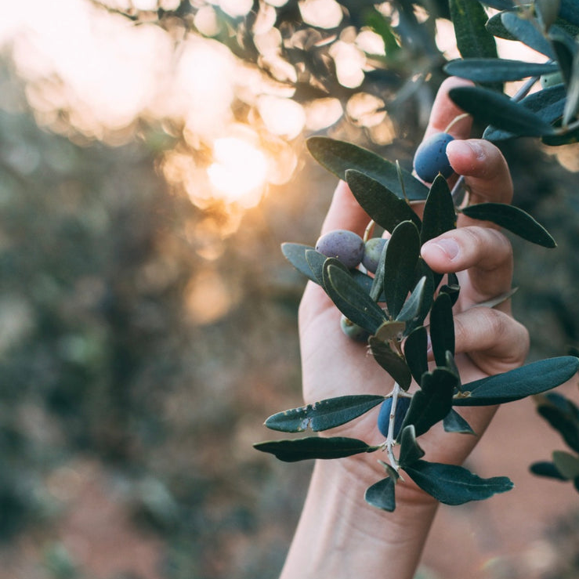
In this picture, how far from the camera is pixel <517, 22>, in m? Maybe 0.375 meters.
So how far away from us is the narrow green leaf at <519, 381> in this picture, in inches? 16.2 inches, roughly.
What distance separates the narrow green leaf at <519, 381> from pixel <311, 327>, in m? 0.227 meters or so.
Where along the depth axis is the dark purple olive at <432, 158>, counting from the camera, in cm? Approximately 44.5 centimeters.
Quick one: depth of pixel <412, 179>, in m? That's 0.443 meters.
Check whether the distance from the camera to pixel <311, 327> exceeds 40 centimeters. Yep
